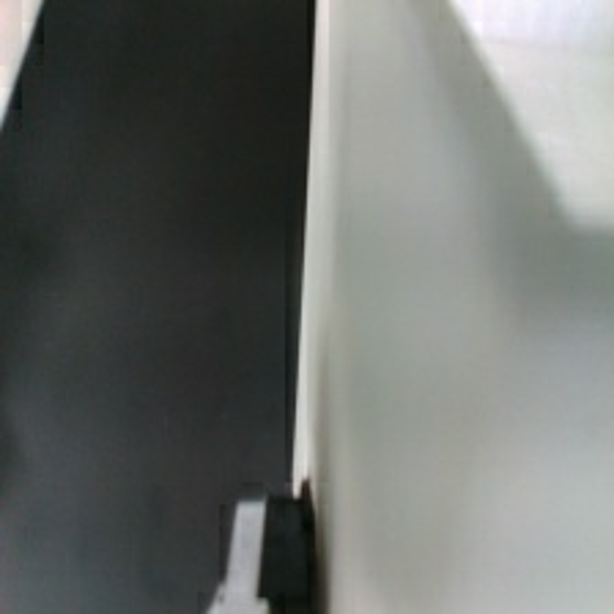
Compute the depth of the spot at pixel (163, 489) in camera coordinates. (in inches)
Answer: 8.6 in.
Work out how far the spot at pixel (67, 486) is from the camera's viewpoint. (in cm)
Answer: 21.1 cm.
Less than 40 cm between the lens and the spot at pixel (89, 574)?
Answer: Yes.
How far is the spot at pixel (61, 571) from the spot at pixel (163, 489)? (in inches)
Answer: 2.3 in.
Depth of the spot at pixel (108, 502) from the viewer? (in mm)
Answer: 216 mm.
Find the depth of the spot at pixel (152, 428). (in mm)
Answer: 209 mm.
